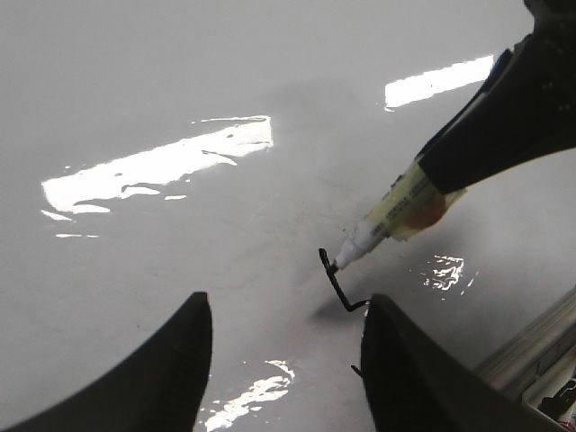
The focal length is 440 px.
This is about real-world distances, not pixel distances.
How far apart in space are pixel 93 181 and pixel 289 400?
0.510 ft

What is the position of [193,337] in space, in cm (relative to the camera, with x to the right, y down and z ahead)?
(-2.0, 2.9, 9.4)

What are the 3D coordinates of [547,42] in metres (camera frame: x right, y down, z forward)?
(0.101, -0.061, 0.175)

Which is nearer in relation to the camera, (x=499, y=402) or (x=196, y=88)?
(x=499, y=402)

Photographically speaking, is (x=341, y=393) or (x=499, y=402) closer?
(x=499, y=402)

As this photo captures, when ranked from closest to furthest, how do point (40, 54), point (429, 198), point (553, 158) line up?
point (429, 198) < point (40, 54) < point (553, 158)

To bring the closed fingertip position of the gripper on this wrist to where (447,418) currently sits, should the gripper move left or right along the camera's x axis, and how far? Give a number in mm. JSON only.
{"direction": "right", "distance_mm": 23}

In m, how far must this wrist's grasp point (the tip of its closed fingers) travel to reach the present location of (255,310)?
0.132

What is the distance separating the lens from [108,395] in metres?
0.068

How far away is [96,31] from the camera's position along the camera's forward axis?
0.914ft

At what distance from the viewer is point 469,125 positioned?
0.652ft

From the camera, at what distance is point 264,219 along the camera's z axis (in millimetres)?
270

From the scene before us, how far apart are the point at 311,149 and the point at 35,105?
0.546ft

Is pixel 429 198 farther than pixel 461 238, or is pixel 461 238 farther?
pixel 461 238

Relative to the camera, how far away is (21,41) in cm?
25.7

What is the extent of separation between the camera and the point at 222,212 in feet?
0.857

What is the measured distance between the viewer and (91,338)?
8.29 inches

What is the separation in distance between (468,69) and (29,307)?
384 mm

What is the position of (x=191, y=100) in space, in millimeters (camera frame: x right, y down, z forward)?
(-62, -62, 284)

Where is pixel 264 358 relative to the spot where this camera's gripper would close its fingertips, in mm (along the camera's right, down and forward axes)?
(-12, 52, 119)

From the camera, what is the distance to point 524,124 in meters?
0.187

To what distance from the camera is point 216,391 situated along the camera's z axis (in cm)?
22.0

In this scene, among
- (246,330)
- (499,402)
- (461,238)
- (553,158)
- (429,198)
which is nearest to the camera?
(499,402)

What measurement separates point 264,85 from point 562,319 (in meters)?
0.274

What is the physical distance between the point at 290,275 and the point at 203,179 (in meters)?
0.077

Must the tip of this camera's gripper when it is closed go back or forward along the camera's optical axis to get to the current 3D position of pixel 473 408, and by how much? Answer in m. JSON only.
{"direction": "back", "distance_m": 0.050}

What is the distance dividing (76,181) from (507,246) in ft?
0.973
